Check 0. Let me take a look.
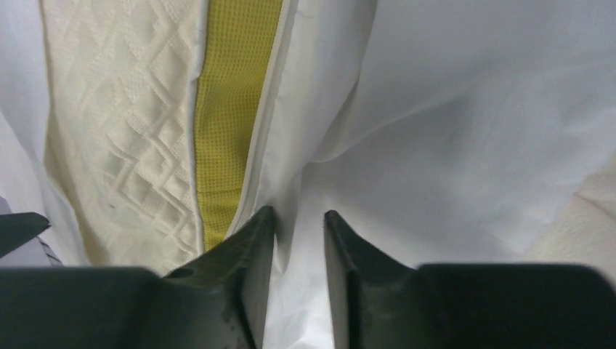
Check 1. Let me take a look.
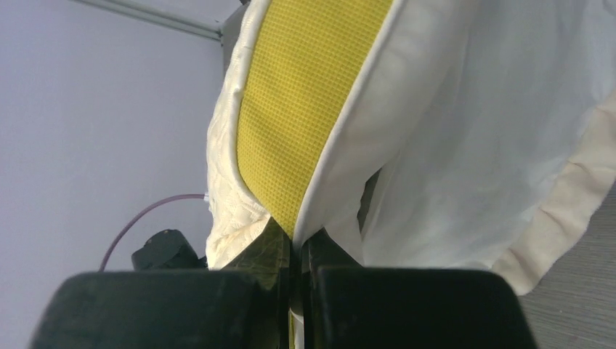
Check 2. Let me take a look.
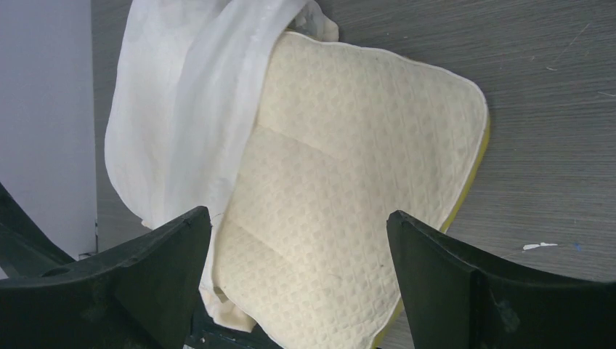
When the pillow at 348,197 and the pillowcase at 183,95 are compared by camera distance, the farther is the pillowcase.
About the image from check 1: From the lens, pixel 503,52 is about 22.5 cm away.
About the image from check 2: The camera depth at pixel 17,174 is 65.2 cm.
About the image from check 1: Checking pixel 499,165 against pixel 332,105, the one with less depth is pixel 332,105.
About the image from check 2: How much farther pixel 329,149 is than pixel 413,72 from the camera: 4.2 cm.
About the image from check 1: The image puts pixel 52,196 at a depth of 67.9 cm.
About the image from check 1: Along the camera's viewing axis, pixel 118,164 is 76.2 cm out.
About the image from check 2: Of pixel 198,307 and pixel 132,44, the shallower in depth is pixel 132,44.
